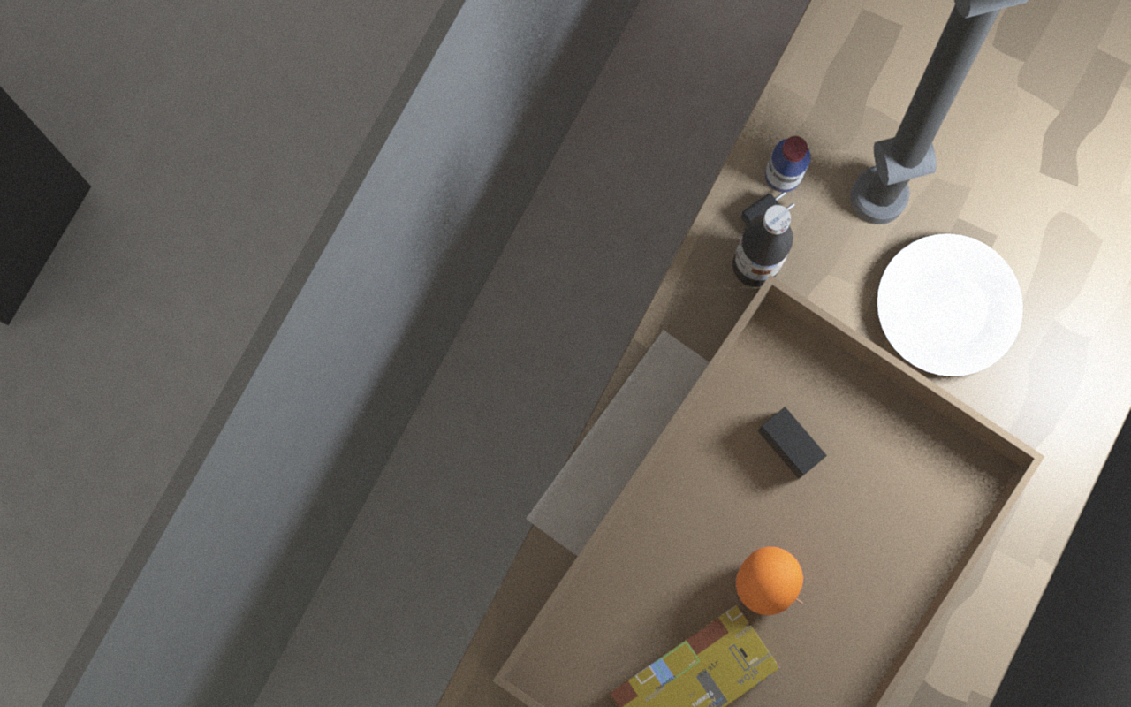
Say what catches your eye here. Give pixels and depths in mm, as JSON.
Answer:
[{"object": "box", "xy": [792, 443], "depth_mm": 2219}]

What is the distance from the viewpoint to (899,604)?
7.309 feet

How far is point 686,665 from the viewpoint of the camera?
2174 millimetres

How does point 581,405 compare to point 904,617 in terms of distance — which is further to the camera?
point 581,405

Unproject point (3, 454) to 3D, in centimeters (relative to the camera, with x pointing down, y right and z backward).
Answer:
(16.7, -92.6, -296.9)

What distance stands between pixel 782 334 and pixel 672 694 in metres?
0.474

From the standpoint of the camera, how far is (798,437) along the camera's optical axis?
7.286ft

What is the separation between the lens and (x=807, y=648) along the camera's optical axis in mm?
2217

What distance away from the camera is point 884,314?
2278 millimetres

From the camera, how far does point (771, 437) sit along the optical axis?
2221 mm

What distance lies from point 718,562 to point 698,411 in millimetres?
191

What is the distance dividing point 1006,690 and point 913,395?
2.203 ft

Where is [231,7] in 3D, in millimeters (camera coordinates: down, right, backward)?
(-598, -577, -3116)

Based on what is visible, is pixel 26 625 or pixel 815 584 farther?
pixel 26 625

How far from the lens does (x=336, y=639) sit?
2918 mm

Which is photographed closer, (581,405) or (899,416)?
(899,416)

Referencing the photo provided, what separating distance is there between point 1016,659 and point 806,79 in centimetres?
99.1

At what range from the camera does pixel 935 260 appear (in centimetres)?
230.3
